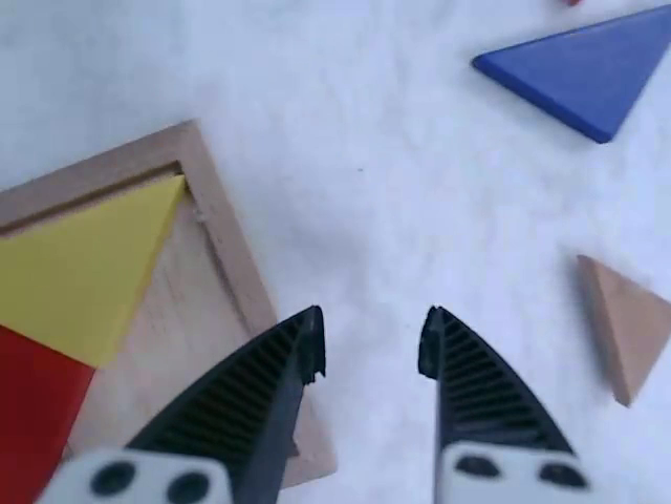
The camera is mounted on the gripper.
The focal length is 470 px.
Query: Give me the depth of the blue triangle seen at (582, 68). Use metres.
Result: I'd estimate 0.157 metres.
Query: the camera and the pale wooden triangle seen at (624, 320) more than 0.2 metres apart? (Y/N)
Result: N.
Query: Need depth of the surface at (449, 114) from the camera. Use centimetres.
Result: The surface at (449, 114) sits about 16.1 centimetres away.
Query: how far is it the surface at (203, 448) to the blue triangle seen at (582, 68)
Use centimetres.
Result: About 15.8 centimetres.
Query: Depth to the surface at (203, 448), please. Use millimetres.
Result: 82 millimetres, roughly.
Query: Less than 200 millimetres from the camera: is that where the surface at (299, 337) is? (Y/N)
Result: Y.
